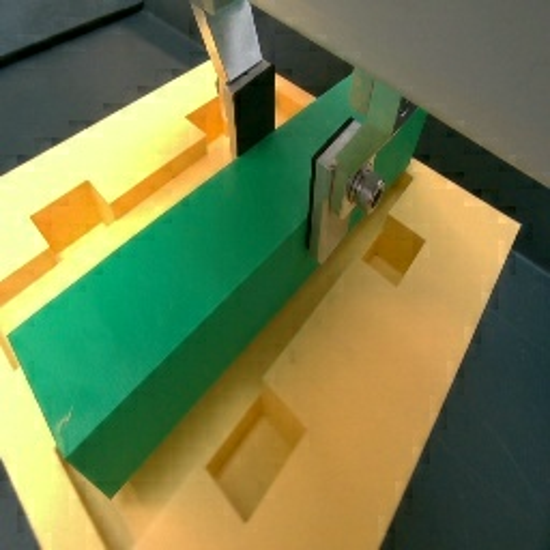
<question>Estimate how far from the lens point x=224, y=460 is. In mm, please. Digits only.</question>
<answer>135</answer>
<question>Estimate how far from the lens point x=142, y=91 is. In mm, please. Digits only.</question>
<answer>341</answer>
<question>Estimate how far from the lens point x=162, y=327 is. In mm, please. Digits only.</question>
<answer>100</answer>
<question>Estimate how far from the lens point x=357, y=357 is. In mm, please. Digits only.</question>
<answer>141</answer>
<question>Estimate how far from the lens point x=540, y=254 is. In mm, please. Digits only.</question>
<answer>241</answer>
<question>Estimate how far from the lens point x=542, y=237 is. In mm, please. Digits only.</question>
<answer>237</answer>
